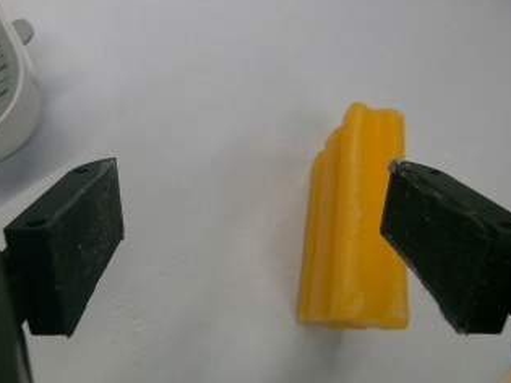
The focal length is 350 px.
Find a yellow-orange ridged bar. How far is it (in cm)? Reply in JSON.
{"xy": [352, 288], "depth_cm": 14.2}
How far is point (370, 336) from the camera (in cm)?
20.2
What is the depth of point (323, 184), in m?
0.199
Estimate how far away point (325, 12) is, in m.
0.300
